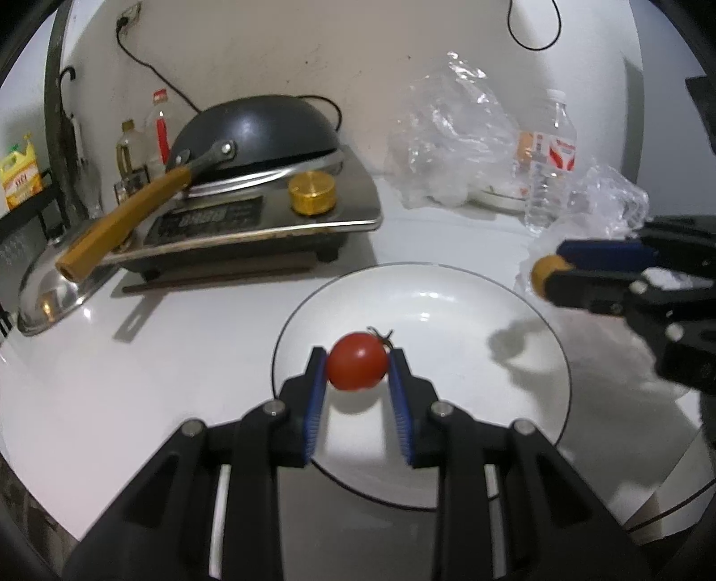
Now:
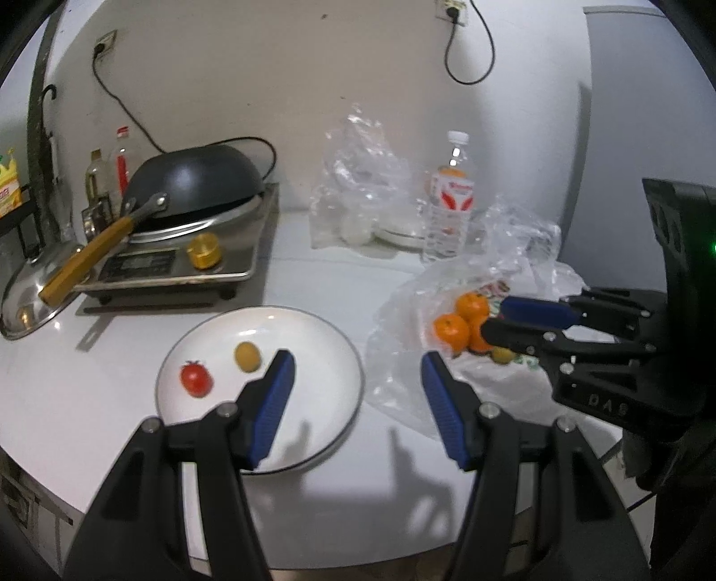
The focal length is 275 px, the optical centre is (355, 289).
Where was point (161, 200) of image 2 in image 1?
[227, 147]
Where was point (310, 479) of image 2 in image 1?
hidden
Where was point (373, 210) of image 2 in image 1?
[481, 164]
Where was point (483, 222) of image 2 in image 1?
[586, 184]
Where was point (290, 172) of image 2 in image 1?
[356, 134]
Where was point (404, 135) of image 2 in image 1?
hidden
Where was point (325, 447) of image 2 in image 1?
[562, 431]
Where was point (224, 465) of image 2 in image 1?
on the gripper
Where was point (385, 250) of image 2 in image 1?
[482, 212]
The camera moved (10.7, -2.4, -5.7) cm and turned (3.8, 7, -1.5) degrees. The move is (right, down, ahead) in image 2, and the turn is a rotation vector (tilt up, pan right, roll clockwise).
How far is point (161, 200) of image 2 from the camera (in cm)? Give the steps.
Match in image 1: (227, 147)
Lens distortion: too large to triangulate
Estimated depth ≈ 32.1 cm
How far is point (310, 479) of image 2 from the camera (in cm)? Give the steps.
Match in image 1: hidden, so can't triangulate
Estimated depth ≈ 16.0 cm
